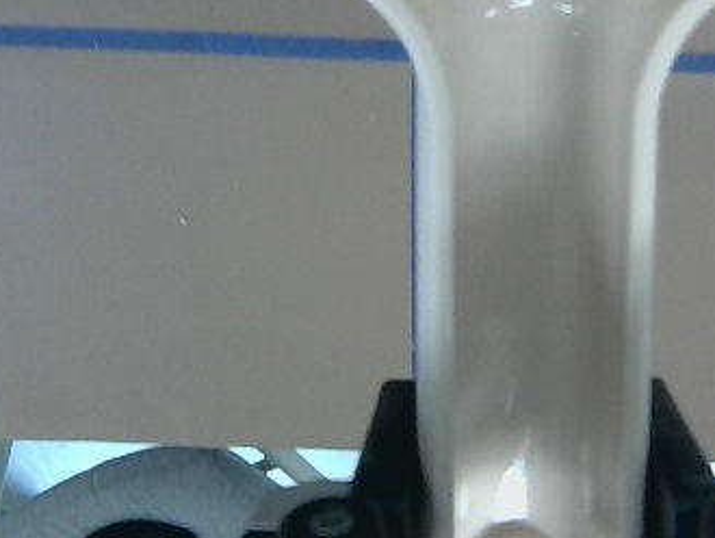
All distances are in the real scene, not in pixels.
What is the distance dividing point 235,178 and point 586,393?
0.32 metres

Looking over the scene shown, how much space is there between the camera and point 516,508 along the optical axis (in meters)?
0.15

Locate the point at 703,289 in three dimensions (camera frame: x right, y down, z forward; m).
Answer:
(0.160, 0.010, 0.461)

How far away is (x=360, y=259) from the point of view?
468 millimetres

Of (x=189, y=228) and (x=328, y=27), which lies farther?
(x=189, y=228)

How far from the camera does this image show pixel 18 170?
45.5cm

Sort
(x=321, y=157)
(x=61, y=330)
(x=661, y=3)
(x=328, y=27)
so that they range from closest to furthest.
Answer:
(x=661, y=3)
(x=328, y=27)
(x=321, y=157)
(x=61, y=330)

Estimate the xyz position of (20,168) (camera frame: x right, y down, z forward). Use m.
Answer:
(-0.146, -0.044, 0.455)

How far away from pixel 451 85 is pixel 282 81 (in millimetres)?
285

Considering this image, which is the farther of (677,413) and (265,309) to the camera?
(265,309)

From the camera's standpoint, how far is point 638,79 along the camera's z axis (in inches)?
5.13

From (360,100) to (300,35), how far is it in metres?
0.04

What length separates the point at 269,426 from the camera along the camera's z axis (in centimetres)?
54.2

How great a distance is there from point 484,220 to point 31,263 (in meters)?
0.39

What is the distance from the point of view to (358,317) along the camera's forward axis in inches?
19.30

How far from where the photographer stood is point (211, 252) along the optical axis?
474 mm

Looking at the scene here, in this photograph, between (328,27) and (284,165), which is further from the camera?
(284,165)

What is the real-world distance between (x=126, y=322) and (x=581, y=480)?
389 millimetres

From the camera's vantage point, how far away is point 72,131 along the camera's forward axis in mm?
440

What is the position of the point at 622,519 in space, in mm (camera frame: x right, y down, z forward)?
(36, 33, 136)

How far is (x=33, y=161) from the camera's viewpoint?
0.45 m

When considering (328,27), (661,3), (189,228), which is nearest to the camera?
(661,3)

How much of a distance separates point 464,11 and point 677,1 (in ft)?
0.10
